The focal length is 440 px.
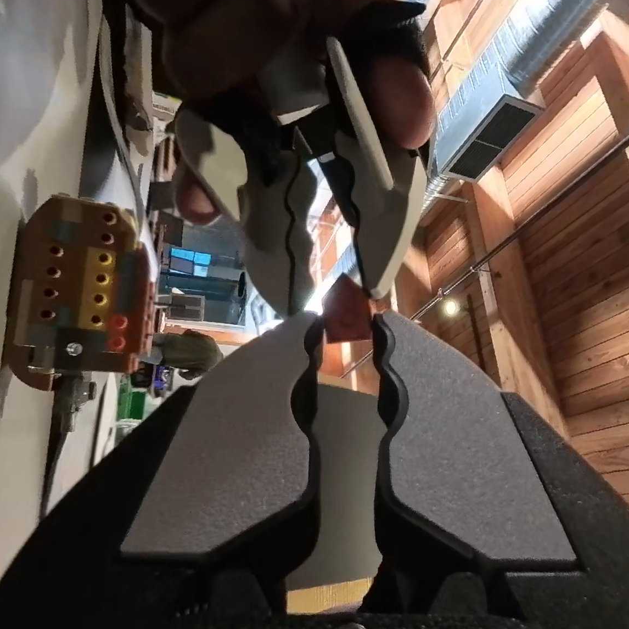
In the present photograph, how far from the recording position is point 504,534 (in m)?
0.063

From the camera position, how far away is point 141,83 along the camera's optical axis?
1.066 feet

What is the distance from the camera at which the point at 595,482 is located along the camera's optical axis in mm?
70

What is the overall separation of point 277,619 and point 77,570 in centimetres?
3.0

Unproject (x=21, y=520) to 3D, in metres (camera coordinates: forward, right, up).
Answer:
(0.215, -0.137, -0.099)

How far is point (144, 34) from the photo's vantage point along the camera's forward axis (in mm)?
315

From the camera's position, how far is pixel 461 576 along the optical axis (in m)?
0.057

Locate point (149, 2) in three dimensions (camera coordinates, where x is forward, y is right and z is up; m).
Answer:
(0.154, -0.051, 0.099)

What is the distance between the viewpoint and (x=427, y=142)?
160 mm

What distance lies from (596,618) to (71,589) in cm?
6.9

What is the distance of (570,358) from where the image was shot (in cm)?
290.5

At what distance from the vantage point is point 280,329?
0.116 metres

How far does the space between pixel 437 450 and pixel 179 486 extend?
4.5cm

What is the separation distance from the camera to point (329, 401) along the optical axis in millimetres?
710

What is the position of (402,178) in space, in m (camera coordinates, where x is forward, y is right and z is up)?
(0.147, 0.030, 0.044)
